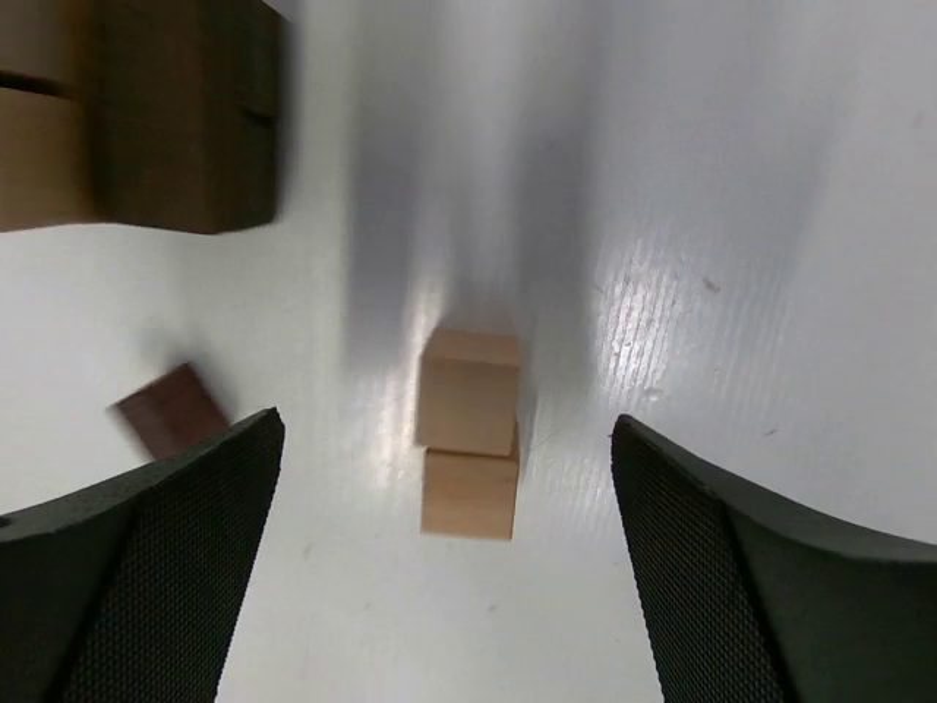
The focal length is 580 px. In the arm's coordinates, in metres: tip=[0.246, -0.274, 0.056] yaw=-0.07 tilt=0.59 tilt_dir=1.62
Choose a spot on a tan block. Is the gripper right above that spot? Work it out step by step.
Tan block: pixel (470, 372)
Where the gripper would land: (453, 394)
Error right in the image ≈ 0.005 m
Error up in the image ≈ 0.007 m
Image right, in the arm's axes = (cos(yaw), sin(yaw)) = (cos(-0.07), sin(-0.07)) = (0.998, -0.070)
Image up, in the arm's axes = (-sin(yaw), cos(yaw)) = (0.070, 0.998)
Move = error right × image right + error up × image up = 0.005 × (0.998, -0.070) + 0.007 × (0.070, 0.998) = (0.005, 0.007) m
Goal = tip + move = (0.246, -0.274) + (0.005, 0.007) = (0.251, -0.267) m
Distance to move = √(0.005² + 0.007²) = 0.009 m
Lined up (within 0.02 m)? 0.009 < 0.02, so yes
